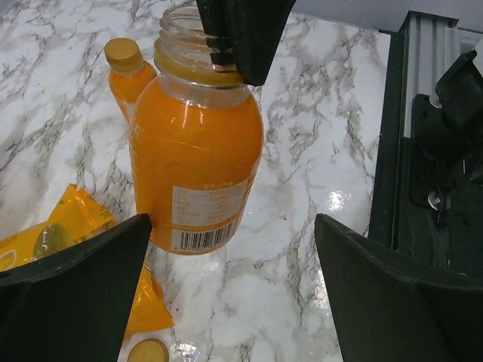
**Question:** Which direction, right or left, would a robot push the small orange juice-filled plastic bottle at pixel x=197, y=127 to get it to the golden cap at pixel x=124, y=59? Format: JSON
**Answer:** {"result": "left"}

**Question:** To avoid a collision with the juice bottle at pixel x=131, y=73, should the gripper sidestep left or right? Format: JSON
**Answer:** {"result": "right"}

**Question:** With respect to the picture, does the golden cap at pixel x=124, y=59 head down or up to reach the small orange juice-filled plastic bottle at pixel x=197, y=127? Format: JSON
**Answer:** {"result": "down"}

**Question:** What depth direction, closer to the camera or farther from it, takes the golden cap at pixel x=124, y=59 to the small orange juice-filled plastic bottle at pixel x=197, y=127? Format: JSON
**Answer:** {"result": "closer"}

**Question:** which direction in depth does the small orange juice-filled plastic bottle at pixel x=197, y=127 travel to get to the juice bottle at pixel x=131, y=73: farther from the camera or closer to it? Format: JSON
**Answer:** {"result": "farther"}

